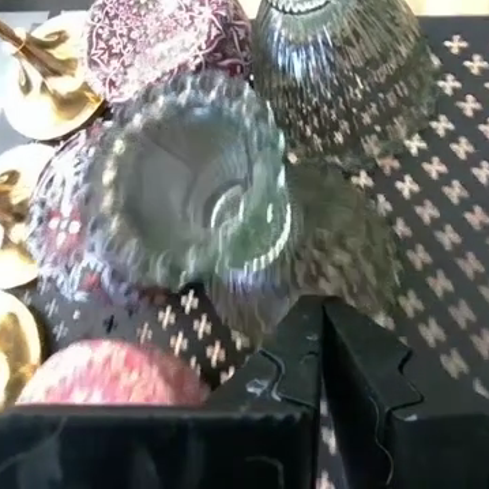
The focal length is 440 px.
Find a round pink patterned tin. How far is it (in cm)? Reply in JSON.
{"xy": [102, 372], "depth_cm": 11.4}
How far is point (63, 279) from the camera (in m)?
0.127
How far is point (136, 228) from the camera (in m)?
0.114
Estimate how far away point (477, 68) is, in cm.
14.0
